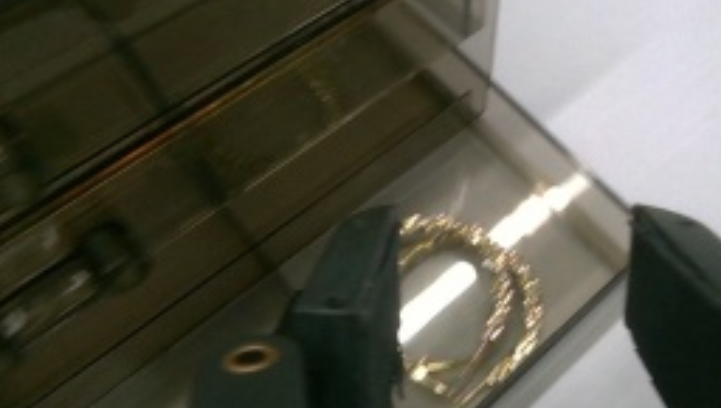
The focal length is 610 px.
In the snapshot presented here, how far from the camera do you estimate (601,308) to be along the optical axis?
0.159m

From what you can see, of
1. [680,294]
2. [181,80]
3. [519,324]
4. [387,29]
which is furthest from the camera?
[519,324]

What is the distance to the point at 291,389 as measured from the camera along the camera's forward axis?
0.067 m

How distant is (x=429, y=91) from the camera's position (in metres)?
0.162

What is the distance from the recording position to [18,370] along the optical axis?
0.137 metres

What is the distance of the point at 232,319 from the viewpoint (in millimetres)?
169

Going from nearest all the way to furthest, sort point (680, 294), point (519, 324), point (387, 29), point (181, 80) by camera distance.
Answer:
point (680, 294), point (181, 80), point (387, 29), point (519, 324)

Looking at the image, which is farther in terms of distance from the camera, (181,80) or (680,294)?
(181,80)

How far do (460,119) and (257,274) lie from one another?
7.4cm

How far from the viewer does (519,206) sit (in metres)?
0.176

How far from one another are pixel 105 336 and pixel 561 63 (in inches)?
6.13

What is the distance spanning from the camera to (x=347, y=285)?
0.081 metres

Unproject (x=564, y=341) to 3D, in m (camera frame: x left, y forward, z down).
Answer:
(-0.054, 0.156, 0.037)

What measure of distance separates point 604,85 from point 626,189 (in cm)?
3.9

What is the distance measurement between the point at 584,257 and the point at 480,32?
0.068 meters

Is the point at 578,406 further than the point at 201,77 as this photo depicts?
Yes

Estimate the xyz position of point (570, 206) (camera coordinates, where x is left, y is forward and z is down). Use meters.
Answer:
(-0.062, 0.174, 0.001)

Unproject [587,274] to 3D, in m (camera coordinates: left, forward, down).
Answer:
(-0.063, 0.163, 0.020)

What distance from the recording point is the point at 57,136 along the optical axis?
101mm

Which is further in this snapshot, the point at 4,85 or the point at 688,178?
the point at 688,178

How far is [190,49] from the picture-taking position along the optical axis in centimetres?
10.7

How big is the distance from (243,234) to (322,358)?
0.269 feet

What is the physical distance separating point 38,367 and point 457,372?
0.311ft
